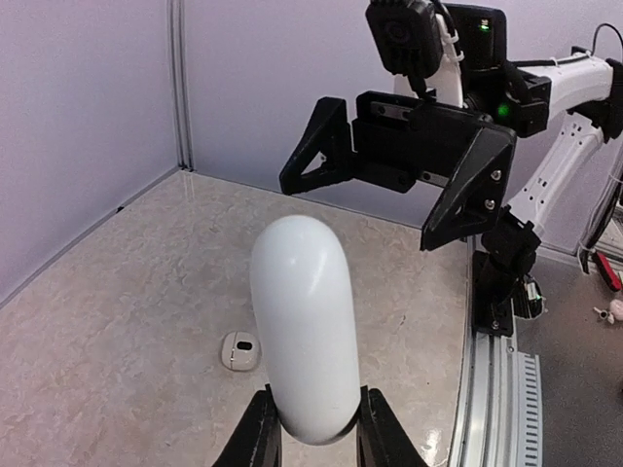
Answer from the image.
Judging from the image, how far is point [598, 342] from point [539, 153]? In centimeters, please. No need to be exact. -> roughly 38cm
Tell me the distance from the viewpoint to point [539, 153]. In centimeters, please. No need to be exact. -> roughly 57cm
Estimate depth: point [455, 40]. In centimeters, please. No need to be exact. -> roughly 18cm
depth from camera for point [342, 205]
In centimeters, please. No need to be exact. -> roughly 78cm
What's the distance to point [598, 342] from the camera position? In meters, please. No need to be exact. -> roughly 0.43m
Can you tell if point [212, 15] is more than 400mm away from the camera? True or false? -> true
